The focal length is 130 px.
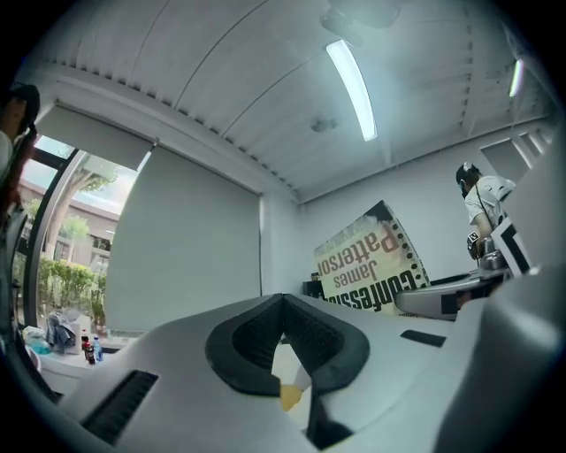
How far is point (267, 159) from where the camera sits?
2.086 metres

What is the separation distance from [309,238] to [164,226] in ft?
8.055

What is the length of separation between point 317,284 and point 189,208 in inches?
79.19

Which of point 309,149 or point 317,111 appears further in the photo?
point 309,149

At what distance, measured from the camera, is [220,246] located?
1.532 metres

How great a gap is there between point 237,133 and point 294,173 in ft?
4.136

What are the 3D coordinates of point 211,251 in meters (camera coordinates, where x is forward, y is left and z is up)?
(1.421, 0.805, -0.289)

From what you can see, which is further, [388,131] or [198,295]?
[388,131]

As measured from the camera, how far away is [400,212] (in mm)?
1820

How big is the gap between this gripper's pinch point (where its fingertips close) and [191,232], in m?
1.540

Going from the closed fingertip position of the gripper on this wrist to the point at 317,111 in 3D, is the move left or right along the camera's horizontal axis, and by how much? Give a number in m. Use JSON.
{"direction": "right", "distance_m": 0.438}

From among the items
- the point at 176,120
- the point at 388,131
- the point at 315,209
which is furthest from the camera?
the point at 315,209

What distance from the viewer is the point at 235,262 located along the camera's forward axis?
5.352 feet

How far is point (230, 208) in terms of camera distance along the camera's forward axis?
71.30 inches

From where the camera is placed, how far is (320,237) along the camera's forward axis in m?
2.629

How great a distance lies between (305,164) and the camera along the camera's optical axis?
7.316 ft

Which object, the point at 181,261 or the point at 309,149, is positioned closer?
the point at 181,261

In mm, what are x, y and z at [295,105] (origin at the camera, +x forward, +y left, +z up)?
(1286, -171, 1472)

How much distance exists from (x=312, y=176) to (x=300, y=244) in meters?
1.385

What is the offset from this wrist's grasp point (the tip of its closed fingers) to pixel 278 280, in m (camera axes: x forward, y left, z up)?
(1.691, 0.059, -0.713)

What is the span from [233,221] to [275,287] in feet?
3.539

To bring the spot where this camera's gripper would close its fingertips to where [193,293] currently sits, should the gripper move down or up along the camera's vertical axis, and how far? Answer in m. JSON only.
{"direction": "down", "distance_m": 0.615}

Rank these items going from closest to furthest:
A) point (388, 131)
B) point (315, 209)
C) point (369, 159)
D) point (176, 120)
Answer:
point (176, 120) < point (388, 131) < point (369, 159) < point (315, 209)

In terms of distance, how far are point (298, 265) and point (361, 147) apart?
2338mm

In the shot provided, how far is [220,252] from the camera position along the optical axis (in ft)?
4.951

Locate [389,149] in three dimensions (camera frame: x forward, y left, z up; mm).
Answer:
(1609, -1721, 1227)

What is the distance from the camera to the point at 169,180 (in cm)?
119.3
